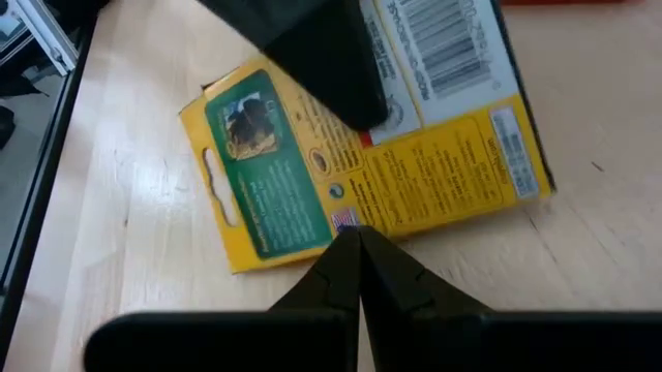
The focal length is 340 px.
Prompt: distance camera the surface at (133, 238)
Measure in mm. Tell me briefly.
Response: Depth: 154 millimetres.

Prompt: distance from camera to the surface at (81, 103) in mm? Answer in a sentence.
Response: The camera is 255 millimetres from the surface at (81, 103).

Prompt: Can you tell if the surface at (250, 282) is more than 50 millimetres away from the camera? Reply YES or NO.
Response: YES

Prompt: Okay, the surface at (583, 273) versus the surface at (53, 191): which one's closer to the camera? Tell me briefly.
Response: Should be the surface at (583, 273).

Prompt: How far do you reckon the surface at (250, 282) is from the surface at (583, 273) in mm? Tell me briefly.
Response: roughly 91 millimetres

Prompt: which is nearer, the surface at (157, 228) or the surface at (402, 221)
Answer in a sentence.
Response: The surface at (402, 221) is closest.

